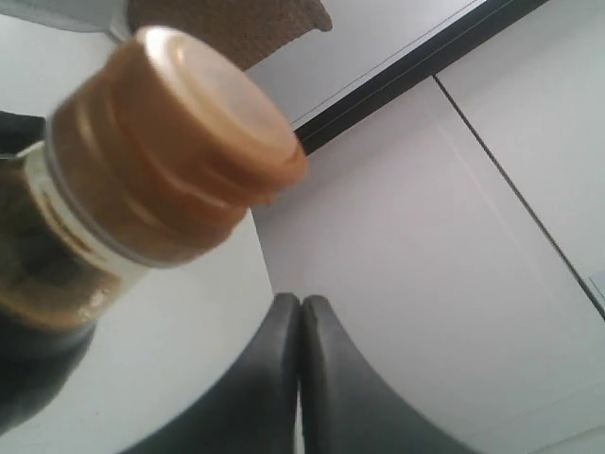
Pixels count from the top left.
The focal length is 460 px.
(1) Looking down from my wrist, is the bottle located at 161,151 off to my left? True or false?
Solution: true
